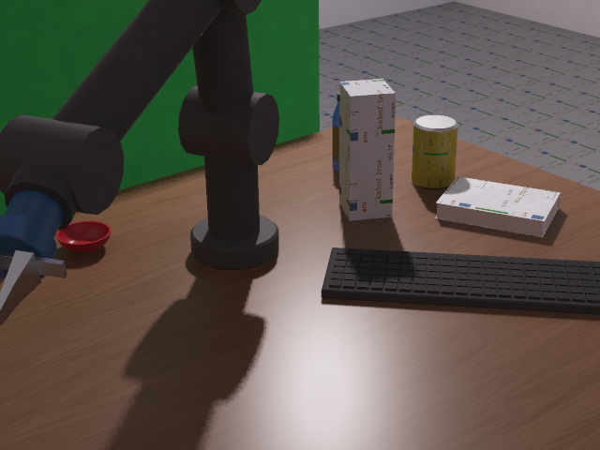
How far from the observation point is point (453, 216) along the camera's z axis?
5.132ft

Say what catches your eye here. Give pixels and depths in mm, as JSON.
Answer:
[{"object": "box", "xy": [367, 148], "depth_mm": 1526}, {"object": "book", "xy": [498, 206], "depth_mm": 1550}]

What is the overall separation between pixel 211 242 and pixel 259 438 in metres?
0.418

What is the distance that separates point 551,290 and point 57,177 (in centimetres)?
66.7

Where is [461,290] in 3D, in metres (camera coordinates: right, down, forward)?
(0.217, 0.088, 1.336)

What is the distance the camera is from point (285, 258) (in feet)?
4.800

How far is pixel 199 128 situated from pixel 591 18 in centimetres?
424.8

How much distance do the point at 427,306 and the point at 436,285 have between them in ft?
0.113

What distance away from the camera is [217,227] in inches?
56.57

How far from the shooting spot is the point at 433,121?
5.461 feet

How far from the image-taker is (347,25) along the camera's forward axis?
214.34 inches

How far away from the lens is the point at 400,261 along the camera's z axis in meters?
1.420

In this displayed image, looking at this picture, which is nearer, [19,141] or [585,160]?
[19,141]

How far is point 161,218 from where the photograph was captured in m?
1.592

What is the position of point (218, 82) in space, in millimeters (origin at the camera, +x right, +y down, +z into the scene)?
(-108, -191, 1327)

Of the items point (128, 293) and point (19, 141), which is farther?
point (128, 293)

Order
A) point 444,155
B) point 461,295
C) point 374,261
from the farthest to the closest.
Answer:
point 444,155, point 374,261, point 461,295

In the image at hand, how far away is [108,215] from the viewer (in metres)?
1.607
